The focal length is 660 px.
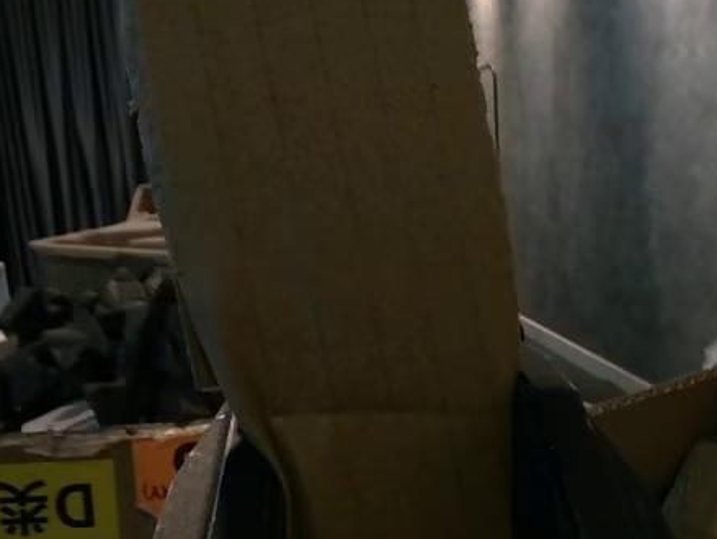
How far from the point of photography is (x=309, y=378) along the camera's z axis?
77mm

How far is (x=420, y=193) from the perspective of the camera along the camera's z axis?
0.078m

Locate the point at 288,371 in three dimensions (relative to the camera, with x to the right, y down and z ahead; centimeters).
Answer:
(-0.8, 1.2, 7.6)

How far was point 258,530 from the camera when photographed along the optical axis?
6.8cm

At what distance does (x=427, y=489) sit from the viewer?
0.081m

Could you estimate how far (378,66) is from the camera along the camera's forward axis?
3.02 inches

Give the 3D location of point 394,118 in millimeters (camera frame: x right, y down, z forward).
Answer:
(4, -18, 77)

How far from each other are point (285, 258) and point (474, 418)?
0.031 meters

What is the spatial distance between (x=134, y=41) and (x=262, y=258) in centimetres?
2.8

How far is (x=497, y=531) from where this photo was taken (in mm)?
84

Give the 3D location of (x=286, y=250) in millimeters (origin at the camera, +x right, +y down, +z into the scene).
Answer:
(-8, -2, 75)

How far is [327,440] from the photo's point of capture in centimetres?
7.8

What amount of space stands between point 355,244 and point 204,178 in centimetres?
1.8

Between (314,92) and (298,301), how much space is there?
0.078ft

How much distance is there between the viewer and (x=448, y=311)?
0.080 m

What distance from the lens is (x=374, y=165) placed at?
0.076 metres

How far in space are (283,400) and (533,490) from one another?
31 mm

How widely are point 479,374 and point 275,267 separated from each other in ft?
0.094
